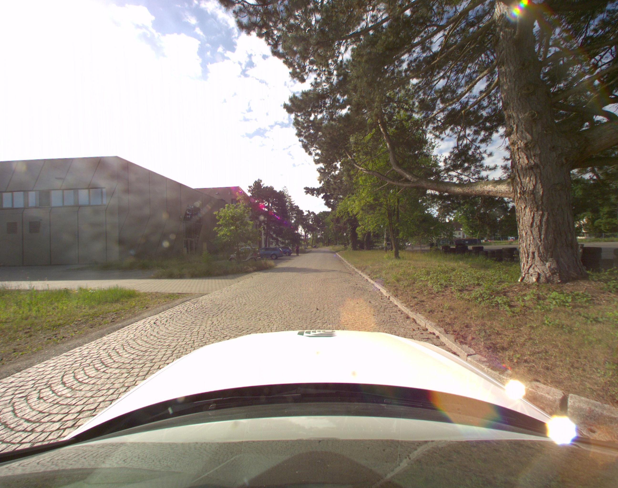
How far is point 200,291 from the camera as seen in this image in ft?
27.5

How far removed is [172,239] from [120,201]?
8.08m

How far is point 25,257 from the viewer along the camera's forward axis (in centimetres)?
2197

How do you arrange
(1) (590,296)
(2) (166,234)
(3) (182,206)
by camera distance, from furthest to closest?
(3) (182,206)
(2) (166,234)
(1) (590,296)

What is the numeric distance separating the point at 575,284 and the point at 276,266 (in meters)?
16.3

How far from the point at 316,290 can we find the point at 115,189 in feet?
79.0

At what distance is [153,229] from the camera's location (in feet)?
85.4

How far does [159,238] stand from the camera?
26818mm

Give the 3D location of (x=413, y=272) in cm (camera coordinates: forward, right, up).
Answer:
(884, 384, -114)

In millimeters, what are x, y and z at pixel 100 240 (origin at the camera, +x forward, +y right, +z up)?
(21496, -19798, 237)

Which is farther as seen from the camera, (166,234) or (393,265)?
(166,234)

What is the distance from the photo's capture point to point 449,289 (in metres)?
5.89

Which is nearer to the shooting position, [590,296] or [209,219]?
[590,296]

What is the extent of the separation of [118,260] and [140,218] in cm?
669

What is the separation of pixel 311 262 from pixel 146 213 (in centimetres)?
1910

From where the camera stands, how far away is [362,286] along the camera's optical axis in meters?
8.38

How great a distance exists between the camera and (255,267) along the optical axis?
1525cm

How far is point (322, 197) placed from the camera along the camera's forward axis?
33658mm

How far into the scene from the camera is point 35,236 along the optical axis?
860 inches

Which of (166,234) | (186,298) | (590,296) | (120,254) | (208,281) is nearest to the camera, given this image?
(590,296)

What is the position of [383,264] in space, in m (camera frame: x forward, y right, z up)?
(13.05, 3.98, -1.22)

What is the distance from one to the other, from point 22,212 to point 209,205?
64.8 feet

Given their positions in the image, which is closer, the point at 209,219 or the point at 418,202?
the point at 418,202
